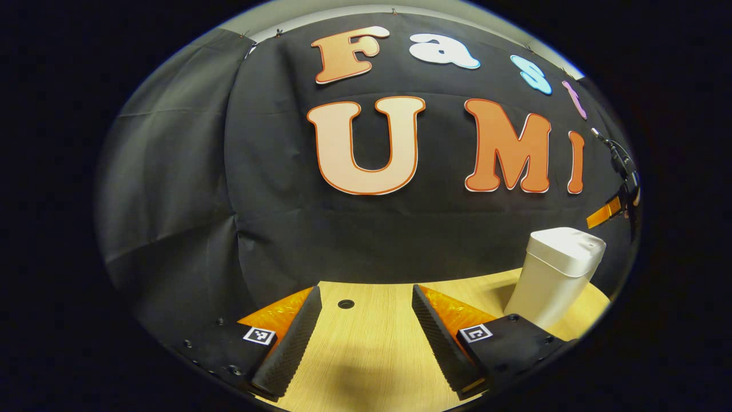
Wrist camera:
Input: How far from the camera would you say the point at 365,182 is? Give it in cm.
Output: Around 48.6 cm
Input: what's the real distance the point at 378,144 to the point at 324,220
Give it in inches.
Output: Around 11.8 in
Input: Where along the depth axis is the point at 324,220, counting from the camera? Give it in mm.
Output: Around 554 mm
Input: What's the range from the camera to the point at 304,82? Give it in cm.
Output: Around 39.9 cm
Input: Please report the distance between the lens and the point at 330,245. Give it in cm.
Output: Around 58.9 cm
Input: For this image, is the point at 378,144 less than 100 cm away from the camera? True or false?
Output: True
